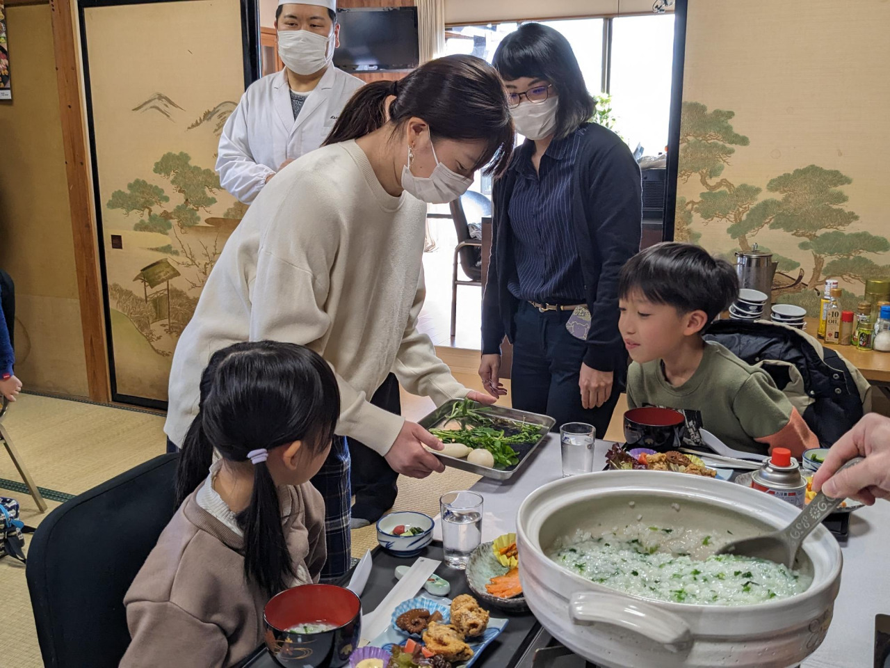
the metal serving tray at pixel (494, 413) tip-to-tip length:
0.28 m.
camera-to-metal serving tray at pixel (494, 413) distance:
2.70 m.
the tray of food at pixel (486, 436) long side:
0.27 m.
